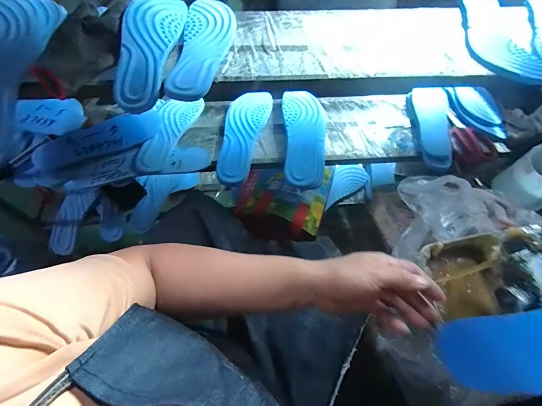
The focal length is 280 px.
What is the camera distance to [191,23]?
478 mm

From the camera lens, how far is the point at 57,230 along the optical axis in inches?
28.34

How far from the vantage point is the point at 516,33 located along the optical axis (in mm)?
490

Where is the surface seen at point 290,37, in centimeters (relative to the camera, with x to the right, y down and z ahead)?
(3.3, -28.3, 48.0)

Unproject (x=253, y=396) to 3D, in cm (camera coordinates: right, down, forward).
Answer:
(-1.6, 18.1, 26.2)

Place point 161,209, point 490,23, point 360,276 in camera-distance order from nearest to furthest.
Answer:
point 360,276 < point 490,23 < point 161,209

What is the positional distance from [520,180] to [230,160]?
52.1cm

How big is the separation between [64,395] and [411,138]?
686 millimetres

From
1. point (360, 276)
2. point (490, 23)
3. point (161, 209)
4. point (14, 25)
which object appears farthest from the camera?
point (161, 209)

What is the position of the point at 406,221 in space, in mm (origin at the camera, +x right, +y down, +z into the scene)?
(245, 34, 507)

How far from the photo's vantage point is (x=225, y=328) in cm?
41.8

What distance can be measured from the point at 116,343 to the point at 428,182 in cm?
49.6

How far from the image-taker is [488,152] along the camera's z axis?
610 millimetres

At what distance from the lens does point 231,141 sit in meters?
0.581

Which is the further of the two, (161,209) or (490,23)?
(161,209)

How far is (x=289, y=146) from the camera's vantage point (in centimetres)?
57.1

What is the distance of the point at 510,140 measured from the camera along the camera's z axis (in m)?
0.612

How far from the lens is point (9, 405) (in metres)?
0.152

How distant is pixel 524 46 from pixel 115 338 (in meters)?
0.709

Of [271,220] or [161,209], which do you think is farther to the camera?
[161,209]

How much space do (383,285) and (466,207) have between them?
0.870 ft

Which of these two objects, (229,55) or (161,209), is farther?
(161,209)

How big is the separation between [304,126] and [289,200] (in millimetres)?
163
